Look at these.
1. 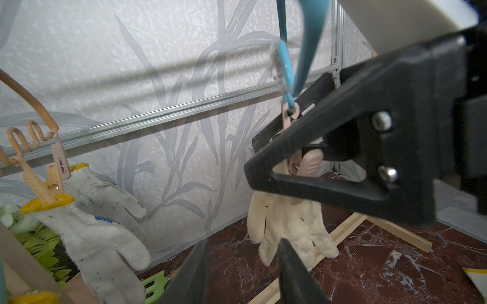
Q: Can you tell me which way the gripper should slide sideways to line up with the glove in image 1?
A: left
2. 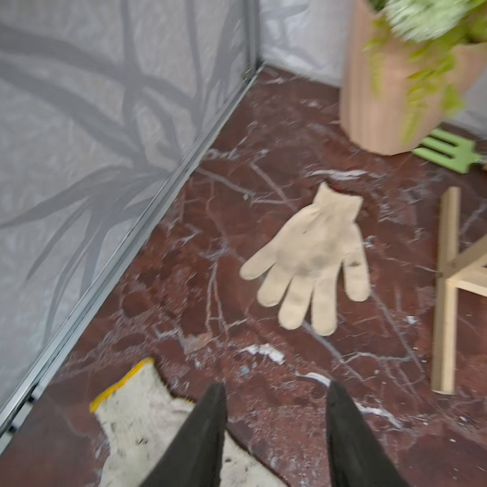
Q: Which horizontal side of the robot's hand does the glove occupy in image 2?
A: right
